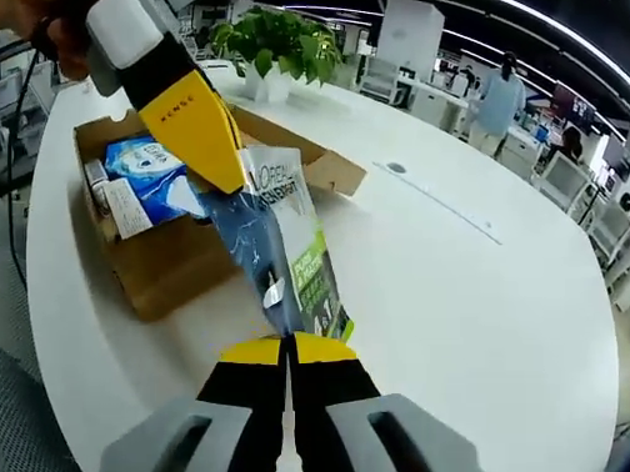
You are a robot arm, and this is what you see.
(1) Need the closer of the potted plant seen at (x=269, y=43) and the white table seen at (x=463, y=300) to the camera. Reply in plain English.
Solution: The white table is closest.
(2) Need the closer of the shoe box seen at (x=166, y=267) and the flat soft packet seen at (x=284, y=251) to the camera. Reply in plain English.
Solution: The flat soft packet is closest.
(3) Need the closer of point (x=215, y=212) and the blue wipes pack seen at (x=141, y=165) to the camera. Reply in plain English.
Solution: Point (x=215, y=212) is closest.
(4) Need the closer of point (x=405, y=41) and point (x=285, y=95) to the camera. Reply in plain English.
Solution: Point (x=285, y=95) is closest.
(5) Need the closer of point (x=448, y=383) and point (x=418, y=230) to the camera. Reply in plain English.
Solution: Point (x=448, y=383) is closest.
